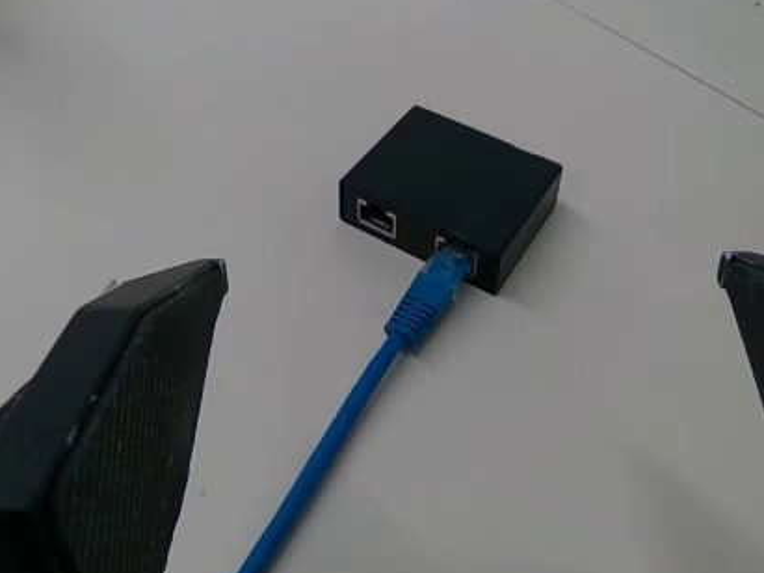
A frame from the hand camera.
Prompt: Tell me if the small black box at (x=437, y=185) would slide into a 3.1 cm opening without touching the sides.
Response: no

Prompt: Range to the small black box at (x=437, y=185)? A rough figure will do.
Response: around 22 cm

